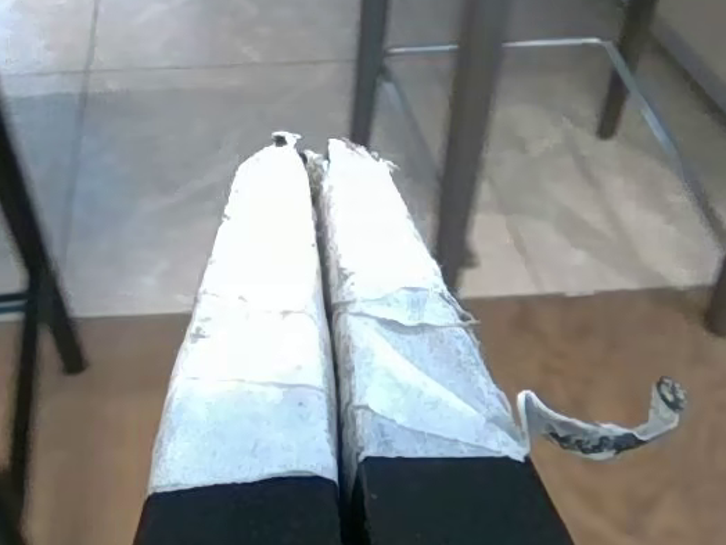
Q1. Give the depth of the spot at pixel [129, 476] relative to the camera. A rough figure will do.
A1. Roughly 930 mm from the viewpoint.

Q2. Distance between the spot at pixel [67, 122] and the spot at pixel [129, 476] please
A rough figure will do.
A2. About 683 mm apart.

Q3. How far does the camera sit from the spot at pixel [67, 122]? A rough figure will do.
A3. About 1387 mm.

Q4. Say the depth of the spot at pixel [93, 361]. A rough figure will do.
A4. Close to 1032 mm.

